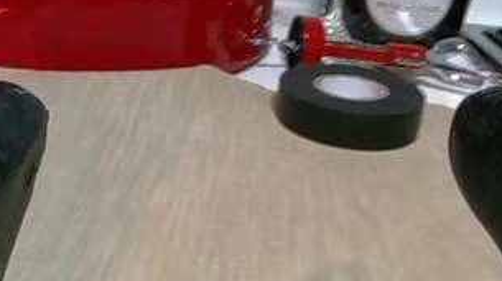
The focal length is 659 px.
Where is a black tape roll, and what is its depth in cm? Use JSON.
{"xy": [351, 104], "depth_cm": 29.2}
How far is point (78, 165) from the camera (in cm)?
25.4
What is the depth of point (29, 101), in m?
0.10
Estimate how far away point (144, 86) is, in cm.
33.6
